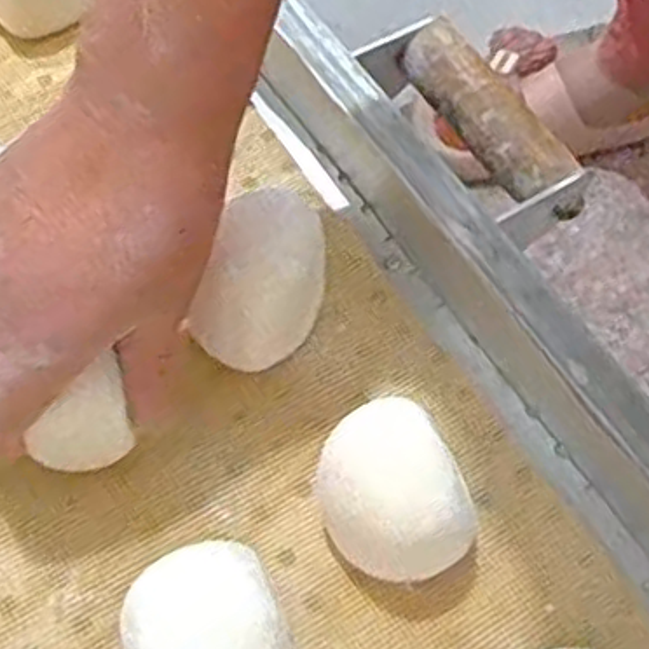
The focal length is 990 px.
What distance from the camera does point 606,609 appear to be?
38.0cm

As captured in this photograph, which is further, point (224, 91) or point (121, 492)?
point (121, 492)

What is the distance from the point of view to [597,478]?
0.401 metres

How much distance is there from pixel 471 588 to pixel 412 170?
6.83 inches

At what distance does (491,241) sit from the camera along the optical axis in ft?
1.323

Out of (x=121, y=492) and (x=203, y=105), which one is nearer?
(x=203, y=105)

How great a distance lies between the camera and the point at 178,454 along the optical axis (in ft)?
1.281

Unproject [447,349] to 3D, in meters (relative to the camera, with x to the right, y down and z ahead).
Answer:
(0.052, 0.011, 0.424)

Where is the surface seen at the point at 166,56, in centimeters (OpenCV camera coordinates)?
(-4.8, -8.1, 29.7)

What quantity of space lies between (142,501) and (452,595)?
4.91 inches

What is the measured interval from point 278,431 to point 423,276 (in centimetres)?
9.9

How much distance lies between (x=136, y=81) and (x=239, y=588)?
0.537 feet

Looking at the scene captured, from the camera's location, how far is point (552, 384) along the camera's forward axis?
1.363 ft

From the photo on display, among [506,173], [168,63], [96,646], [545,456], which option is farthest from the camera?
[506,173]

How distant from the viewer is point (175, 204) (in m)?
0.310

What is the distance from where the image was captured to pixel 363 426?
36.1 cm

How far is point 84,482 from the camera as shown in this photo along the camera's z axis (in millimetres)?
383

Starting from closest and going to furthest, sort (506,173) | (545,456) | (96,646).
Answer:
(96,646) < (545,456) < (506,173)

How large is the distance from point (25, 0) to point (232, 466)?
0.838ft

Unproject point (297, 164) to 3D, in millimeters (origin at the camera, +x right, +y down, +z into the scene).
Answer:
(-13, -75, 465)

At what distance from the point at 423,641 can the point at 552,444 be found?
0.098 meters

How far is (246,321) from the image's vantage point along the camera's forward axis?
0.398m

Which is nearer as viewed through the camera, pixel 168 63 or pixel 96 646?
pixel 168 63
